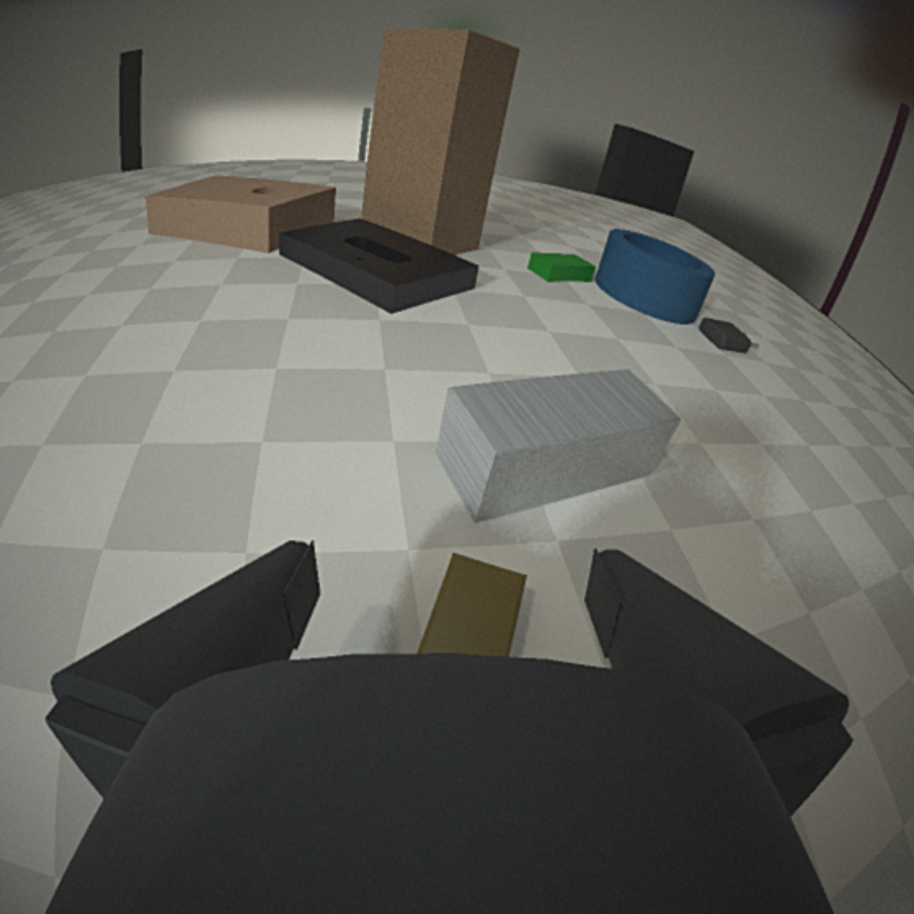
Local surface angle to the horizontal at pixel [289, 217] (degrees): 90 deg
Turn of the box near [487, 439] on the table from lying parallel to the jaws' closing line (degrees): 25 deg
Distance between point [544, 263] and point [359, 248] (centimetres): 15.3 cm
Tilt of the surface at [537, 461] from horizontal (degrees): 90 deg
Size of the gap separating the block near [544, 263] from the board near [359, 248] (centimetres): 7.7 cm
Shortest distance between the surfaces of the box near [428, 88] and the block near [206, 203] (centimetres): 3.6 cm
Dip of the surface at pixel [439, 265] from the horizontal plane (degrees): 1 deg
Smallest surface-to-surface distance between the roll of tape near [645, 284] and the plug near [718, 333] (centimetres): 0.9 cm
